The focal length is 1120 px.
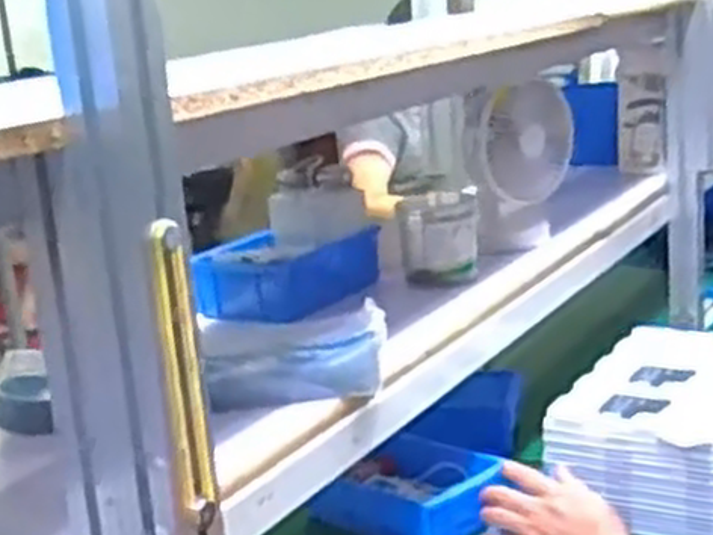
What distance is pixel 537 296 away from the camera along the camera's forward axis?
1189 mm

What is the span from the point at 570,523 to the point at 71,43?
665mm

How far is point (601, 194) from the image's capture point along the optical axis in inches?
67.59

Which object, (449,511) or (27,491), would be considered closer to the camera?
(27,491)

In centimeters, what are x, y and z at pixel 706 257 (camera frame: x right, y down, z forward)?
(49.5, -1.3, 164.5)

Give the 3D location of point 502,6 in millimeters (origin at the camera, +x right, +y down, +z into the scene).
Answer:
(222, -399, 1767)

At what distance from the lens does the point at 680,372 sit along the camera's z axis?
121.8cm

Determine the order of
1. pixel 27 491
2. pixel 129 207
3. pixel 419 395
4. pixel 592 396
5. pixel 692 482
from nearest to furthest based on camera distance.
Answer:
pixel 129 207 → pixel 27 491 → pixel 419 395 → pixel 692 482 → pixel 592 396

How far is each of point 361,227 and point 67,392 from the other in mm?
684

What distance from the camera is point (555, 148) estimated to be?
51.32 inches

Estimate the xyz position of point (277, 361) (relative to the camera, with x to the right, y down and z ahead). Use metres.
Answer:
(-0.063, 0.074, 0.880)

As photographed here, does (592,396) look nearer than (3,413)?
No

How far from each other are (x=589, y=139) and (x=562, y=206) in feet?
0.359

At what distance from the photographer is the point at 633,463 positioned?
3.578 ft

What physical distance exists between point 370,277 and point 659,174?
1.886ft

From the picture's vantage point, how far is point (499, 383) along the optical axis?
133.0cm

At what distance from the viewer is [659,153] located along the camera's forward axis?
1643 millimetres

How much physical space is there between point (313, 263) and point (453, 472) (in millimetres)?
267

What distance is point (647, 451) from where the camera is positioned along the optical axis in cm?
108.7

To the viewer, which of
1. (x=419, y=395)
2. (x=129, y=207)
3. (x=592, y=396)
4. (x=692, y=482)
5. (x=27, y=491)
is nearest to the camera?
(x=129, y=207)

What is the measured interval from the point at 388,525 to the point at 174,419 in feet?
1.895

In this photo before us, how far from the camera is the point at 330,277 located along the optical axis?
1.179m

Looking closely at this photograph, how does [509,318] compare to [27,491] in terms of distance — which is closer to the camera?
[27,491]
